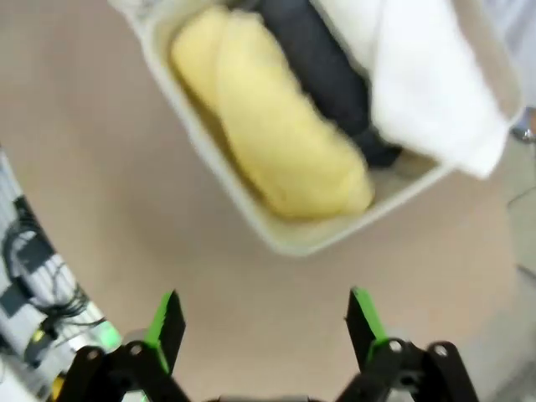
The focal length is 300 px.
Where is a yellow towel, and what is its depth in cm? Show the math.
Position in the image: (268, 151)
Edge pixels: (227, 151), (305, 94)
Size in the image = √((305 - 227)² + (151 - 94)²) = 97 px
Actual size ≈ 8.6 cm
Depth = focal length · actual size / size in the image = 300 · 8.6 / 97 = 26.6 cm
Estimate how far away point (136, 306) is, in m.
0.373
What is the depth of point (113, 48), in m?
0.297
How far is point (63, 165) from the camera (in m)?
0.326
